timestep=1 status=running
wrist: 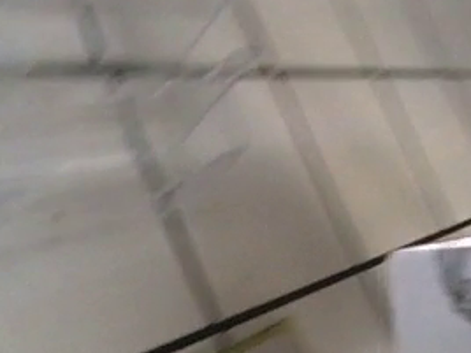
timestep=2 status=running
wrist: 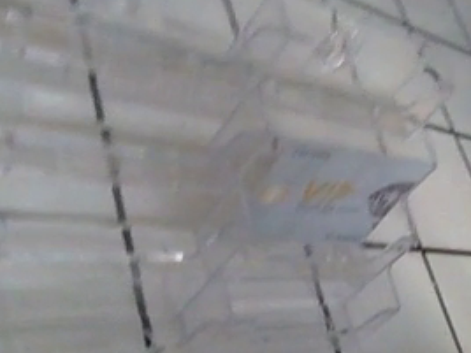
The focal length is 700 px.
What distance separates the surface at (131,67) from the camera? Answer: It's 32.4 cm away.
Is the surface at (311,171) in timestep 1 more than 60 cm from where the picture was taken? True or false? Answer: False.
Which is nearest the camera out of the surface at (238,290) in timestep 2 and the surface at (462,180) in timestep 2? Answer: The surface at (238,290) in timestep 2, it seems.
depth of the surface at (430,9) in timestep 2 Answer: Its depth is about 60.1 cm.
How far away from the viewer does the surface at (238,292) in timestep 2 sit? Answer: I'd estimate 29.1 cm.
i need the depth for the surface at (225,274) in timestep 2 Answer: Approximately 29.2 cm.
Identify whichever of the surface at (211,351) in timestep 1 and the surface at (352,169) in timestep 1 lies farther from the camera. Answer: The surface at (352,169) in timestep 1, it's more distant.
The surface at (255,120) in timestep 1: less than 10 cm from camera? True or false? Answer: False.
